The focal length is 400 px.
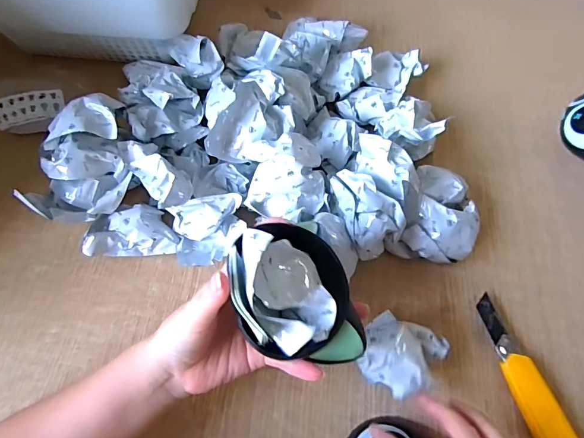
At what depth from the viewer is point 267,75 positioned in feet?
1.339

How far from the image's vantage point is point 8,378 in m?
0.359

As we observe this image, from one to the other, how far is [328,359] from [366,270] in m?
0.161

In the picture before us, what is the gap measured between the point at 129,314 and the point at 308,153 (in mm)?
238

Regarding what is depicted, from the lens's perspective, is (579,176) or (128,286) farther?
(579,176)

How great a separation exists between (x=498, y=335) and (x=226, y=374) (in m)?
0.260

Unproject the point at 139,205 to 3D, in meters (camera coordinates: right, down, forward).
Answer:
(-0.156, -0.014, 0.390)

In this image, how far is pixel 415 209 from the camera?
40.6cm

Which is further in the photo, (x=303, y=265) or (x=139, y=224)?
(x=139, y=224)

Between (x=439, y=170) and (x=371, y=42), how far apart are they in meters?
0.227

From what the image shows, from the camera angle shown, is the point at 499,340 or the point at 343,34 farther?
the point at 343,34

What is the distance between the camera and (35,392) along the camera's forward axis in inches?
14.24

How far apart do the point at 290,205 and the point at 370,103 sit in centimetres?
16.2

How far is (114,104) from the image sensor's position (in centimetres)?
37.2

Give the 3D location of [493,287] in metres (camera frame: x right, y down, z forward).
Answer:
(0.197, 0.064, 0.438)

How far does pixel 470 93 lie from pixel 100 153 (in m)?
0.457

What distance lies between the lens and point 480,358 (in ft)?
1.350

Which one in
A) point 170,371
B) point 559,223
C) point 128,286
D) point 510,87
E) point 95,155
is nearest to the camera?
point 170,371

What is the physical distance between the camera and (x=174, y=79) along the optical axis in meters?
0.417

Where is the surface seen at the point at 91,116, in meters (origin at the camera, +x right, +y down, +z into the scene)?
(-0.192, -0.099, 0.352)

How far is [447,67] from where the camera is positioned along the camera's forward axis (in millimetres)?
545

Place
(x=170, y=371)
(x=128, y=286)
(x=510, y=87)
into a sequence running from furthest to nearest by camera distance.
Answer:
1. (x=510, y=87)
2. (x=128, y=286)
3. (x=170, y=371)

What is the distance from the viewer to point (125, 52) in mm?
454
